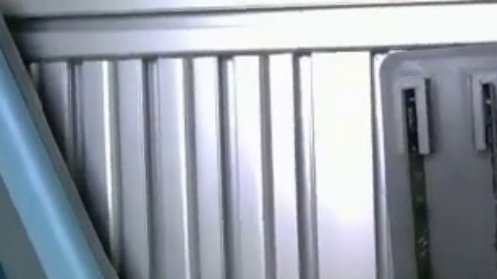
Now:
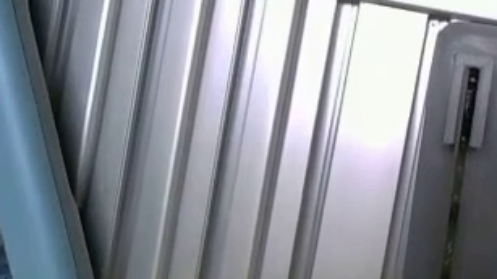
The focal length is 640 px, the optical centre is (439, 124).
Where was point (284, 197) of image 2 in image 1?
[282, 227]
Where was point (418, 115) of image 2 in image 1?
[380, 136]
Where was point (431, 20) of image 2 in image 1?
[374, 55]
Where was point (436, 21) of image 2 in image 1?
[378, 55]
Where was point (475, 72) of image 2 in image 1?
[411, 92]
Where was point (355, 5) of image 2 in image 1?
[308, 56]
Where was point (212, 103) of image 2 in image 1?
[208, 162]
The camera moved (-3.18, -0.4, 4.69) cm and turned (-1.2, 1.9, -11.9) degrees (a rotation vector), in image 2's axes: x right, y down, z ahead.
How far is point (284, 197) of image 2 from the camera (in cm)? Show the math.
In image 1: (282, 227)
Lens distortion: small
With the camera's turn undone = (282, 227) rotated by (1.2, -1.9, 11.9) degrees = (243, 177)
Disparity in x = 243 - 284 = -41 px
Pixels from centre = 243 - 439 = -196 px
Depth = (focal length × move right - pixels from centre × move ahead) / disparity = (640 × (-3.18) - (-196) × 4.69) / (-41) = (-2035.2 - (-919.24)) / (-41) = -1115.96 / (-41) = 27.2 cm
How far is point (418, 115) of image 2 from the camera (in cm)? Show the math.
In image 1: (380, 136)
Lens distortion: small
With the camera's turn undone = (380, 136) rotated by (1.2, -1.9, 11.9) degrees = (359, 108)
Disparity in x = 359 - 418 = -59 px
Pixels from centre = 359 - 439 = -80 px
Depth = (focal length × move right - pixels from centre × move ahead) / disparity = (640 × (-3.18) - (-80) × 4.69) / (-59) = (-2035.2 - (-375.2)) / (-59) = -1660 / (-59) = 28.1 cm
